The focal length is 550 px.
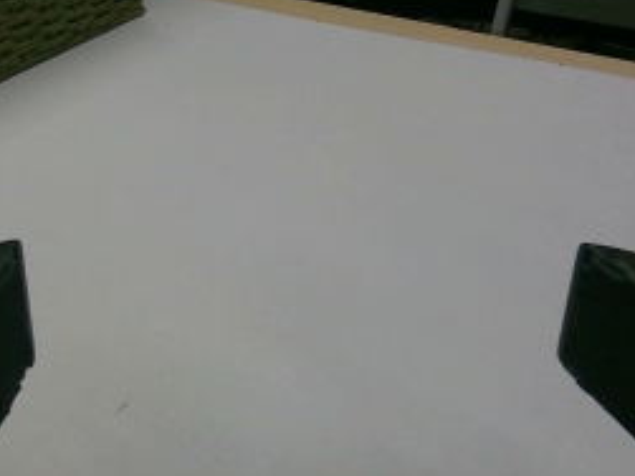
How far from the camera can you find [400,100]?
1.261ft

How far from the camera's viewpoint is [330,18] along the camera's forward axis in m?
0.547

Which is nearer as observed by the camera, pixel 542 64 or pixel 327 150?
pixel 327 150

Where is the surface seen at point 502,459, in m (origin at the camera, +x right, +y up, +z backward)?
(0.062, -0.076, -0.200)

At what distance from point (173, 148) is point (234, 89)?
0.082 meters

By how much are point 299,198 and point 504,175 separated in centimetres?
11.7

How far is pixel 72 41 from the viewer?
0.436 metres

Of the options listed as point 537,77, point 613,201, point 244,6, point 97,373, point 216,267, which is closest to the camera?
point 97,373

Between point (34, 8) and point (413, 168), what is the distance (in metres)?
0.312

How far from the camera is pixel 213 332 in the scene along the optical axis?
0.756ft

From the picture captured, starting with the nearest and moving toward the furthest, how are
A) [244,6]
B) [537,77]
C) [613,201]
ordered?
[613,201] → [537,77] → [244,6]

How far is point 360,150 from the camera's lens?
1.107 ft

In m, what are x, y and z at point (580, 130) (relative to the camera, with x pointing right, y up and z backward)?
(0.161, 0.067, -0.363)

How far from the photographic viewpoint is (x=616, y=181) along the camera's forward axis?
32.4 cm

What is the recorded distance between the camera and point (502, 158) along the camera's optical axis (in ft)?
1.104

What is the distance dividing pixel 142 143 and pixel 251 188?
0.281 ft

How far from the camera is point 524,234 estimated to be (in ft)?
0.943

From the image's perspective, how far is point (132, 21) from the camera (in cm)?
48.6

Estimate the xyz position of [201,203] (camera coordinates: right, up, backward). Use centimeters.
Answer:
(-6.4, 1.9, -29.3)

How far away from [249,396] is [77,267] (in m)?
0.109

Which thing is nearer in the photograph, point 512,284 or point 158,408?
point 158,408

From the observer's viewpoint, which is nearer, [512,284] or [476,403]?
[476,403]

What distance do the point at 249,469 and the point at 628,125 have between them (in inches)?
12.50
